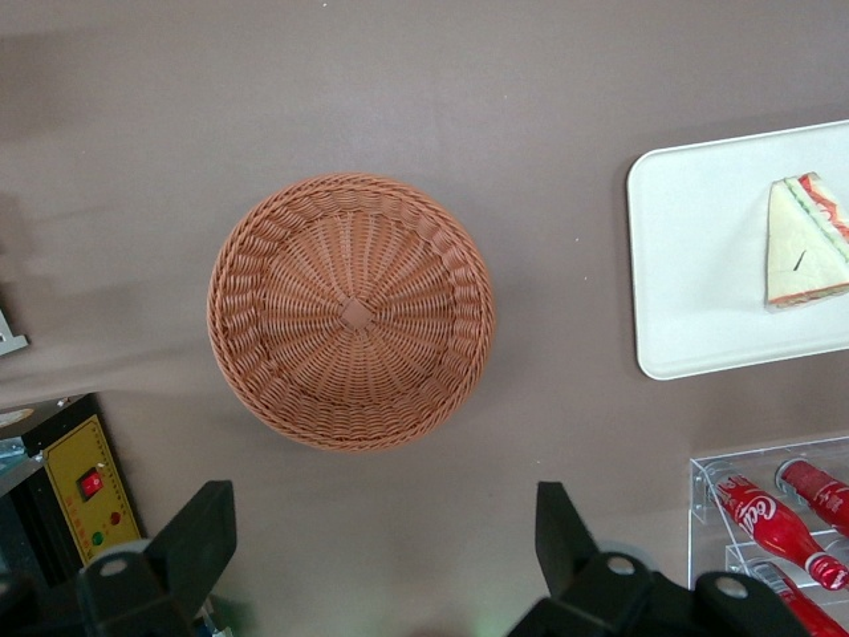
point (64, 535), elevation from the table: 4.6 in.
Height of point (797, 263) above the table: 1.9 in.
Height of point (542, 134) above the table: 0.0 in.
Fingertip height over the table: 16.7 in.
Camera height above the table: 22.5 in.
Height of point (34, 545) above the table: 5.3 in.
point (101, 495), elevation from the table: 2.1 in.
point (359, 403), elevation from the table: 0.6 in.
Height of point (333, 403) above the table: 0.6 in.
